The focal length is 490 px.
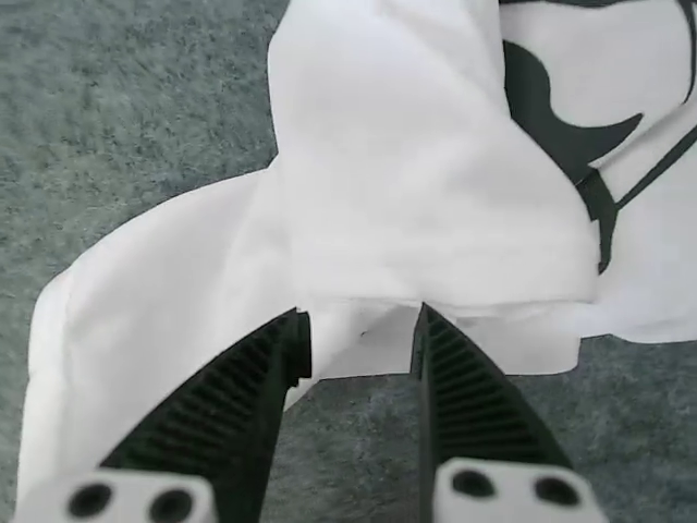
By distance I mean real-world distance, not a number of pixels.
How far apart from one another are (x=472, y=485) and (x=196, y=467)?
4.5 cm

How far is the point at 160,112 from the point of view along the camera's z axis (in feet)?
0.58

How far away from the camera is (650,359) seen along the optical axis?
0.18 meters

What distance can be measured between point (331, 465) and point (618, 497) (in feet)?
0.41

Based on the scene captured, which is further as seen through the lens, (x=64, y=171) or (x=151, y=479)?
(x=64, y=171)

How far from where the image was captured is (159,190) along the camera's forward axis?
0.19m

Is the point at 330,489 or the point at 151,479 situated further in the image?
the point at 330,489

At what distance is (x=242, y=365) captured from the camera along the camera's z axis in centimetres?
10.9

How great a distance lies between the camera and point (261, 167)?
0.18 m

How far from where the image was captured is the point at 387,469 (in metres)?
0.23

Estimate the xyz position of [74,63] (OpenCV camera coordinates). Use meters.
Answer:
(-0.095, -0.068, 0.175)

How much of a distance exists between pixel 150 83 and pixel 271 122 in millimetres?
45

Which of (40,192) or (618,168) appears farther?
(40,192)

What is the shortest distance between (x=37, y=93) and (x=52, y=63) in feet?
0.04

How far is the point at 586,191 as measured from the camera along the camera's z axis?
15.0 centimetres

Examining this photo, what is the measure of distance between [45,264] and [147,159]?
2.81 inches

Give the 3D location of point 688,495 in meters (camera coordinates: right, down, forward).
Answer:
(0.146, 0.101, 0.206)

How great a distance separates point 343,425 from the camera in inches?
8.66

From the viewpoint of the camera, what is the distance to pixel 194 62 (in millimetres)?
169

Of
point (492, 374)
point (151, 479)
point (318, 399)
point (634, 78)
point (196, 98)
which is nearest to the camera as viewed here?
point (151, 479)

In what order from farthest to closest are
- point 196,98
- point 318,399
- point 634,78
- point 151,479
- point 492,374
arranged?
point 318,399 > point 196,98 > point 634,78 > point 492,374 > point 151,479

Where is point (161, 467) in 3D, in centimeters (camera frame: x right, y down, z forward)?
(-3.0, 3.5, 8.2)

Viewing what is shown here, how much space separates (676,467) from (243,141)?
216mm
